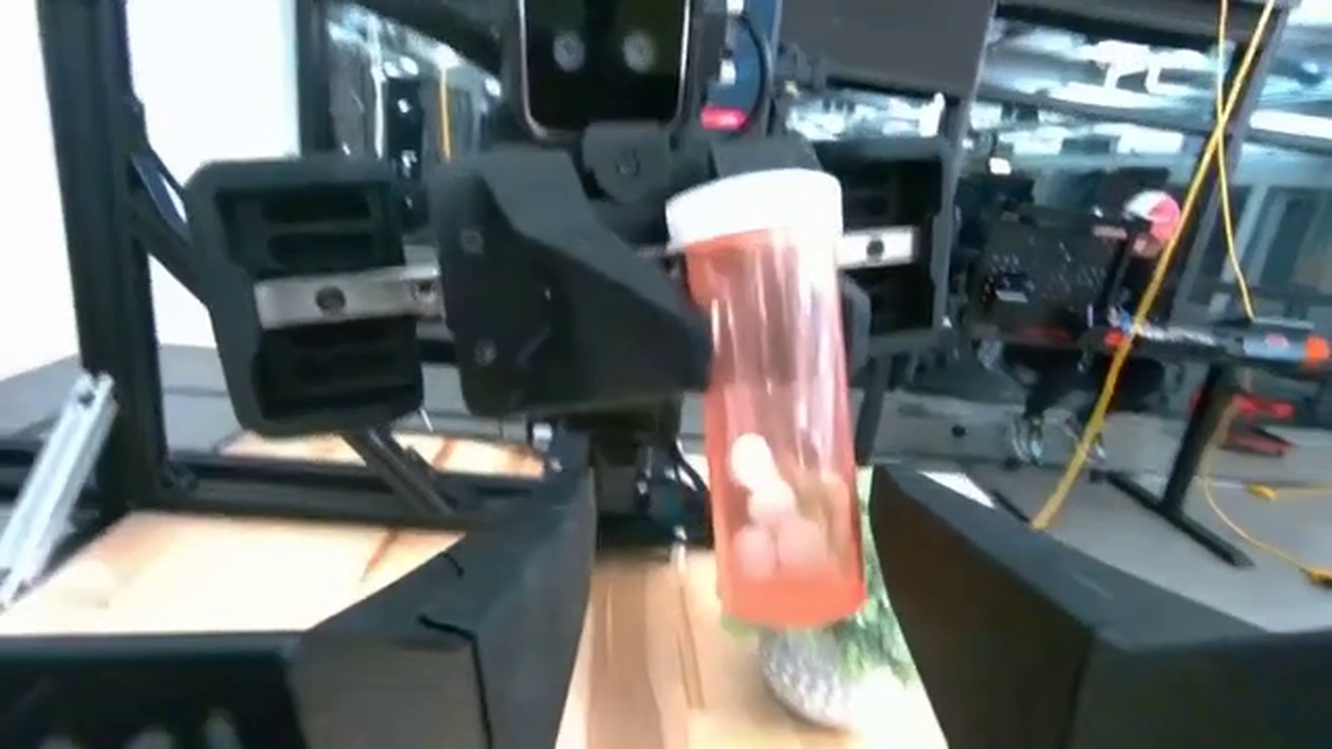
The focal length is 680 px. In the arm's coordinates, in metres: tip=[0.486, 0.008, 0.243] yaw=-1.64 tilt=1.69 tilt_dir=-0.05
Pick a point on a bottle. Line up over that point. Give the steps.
Bottle: pixel (781, 440)
Spot straight below the gripper: (745, 489)
Offset right in the picture ~ 0.003 m
Offset up in the picture ~ -0.006 m, ignoring height (the point only appears above the landing spot because of the viewpoint)
Picture right, in the arm's axes = (cos(yaw), sin(yaw)) = (cos(-1.64), sin(-1.64)) = (-0.069, -0.998)
Picture up, in the arm's axes = (-sin(yaw), cos(yaw)) = (0.998, -0.069)
Move = offset right * picture right + offset up * picture up = 0.003 * (-0.069, -0.998) + (-0.006) * (0.998, -0.069) = (-0.006, -0.003) m
Goal = tip + move = (0.486, 0.008) + (-0.006, -0.003) = (0.480, 0.005) m
Length of the move = sqrt((-0.006)**2 + (-0.003)**2) = 0.007 m
Already lined up (within 0.02 m)? 0.007 < 0.02, so yes
